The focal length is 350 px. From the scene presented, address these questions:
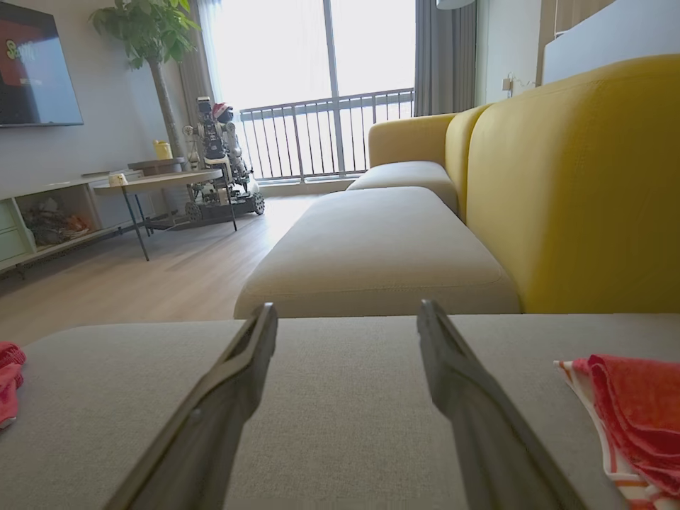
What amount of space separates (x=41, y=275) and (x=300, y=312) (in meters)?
2.24

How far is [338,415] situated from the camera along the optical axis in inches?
11.11

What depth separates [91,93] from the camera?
8.890 feet

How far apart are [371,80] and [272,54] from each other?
110.0 centimetres

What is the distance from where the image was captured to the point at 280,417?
0.29m

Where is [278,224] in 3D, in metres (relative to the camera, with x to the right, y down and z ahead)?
(-0.472, -0.227, 2.720)

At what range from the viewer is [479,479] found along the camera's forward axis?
62mm

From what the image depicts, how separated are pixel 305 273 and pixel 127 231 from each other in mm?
2942

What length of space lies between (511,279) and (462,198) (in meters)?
1.07

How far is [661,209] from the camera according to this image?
482 millimetres

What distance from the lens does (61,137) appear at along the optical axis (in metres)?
2.46

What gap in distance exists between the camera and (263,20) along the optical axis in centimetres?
375.9

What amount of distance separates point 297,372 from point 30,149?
2.84 meters

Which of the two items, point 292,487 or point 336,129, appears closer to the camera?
point 292,487

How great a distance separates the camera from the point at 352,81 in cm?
375.6

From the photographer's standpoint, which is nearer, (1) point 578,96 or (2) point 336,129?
(1) point 578,96

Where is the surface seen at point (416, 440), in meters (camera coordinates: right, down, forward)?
(0.057, 0.139, 0.250)

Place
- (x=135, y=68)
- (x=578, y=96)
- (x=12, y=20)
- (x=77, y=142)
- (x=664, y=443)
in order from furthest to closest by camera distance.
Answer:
(x=135, y=68) > (x=77, y=142) > (x=12, y=20) > (x=578, y=96) > (x=664, y=443)

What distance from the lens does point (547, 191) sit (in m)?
0.57

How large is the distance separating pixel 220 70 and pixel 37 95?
197.7 cm

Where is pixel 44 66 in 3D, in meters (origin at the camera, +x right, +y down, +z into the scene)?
(-1.928, -1.231, 2.308)

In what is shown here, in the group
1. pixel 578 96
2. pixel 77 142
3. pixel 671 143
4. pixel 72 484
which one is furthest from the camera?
pixel 77 142

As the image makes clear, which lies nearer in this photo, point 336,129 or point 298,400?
point 298,400
